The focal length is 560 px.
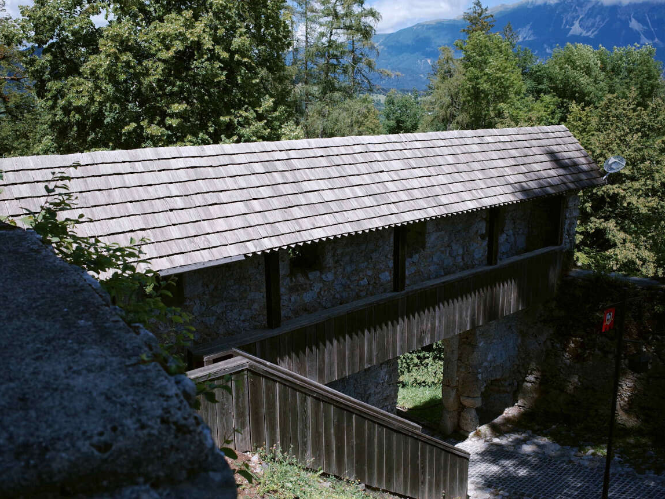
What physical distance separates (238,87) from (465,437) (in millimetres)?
11408

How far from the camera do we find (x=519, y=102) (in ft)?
100

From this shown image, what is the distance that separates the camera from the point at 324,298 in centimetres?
806

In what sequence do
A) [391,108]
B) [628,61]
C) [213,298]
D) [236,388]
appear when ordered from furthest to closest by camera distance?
[391,108]
[628,61]
[213,298]
[236,388]

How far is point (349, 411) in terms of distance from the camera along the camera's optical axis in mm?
6047

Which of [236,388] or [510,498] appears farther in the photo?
[510,498]

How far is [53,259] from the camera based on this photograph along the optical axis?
2687 mm

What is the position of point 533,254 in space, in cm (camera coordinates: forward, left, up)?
(1095, -395, -9)

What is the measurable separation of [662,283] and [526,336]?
116 inches

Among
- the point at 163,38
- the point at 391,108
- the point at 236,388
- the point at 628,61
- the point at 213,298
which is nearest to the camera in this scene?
the point at 236,388

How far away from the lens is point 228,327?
7.05 meters

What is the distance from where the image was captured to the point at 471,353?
11711mm

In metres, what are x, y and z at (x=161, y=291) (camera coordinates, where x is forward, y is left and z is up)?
(3.22, 0.98, -0.24)

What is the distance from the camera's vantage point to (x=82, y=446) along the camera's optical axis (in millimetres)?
1395

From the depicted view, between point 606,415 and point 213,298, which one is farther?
point 606,415

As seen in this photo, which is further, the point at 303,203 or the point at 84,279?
the point at 303,203

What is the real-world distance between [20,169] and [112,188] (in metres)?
0.88

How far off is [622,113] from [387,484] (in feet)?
47.0

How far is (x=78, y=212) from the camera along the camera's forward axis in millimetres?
5621

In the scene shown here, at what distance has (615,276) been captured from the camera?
12024 mm

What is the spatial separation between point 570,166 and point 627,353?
4.06m

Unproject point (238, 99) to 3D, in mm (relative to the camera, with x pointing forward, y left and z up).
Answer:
(16625, 2785, 4465)

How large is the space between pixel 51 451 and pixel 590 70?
37845 millimetres
